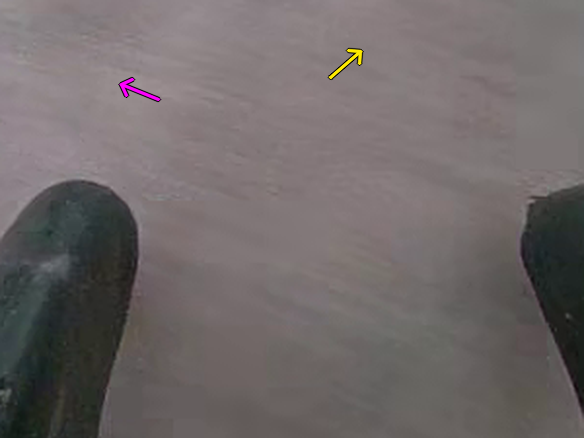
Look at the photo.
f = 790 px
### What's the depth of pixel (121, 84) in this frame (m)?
0.134m

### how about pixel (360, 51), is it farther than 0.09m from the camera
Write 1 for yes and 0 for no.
1

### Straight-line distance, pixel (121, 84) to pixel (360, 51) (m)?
0.042m

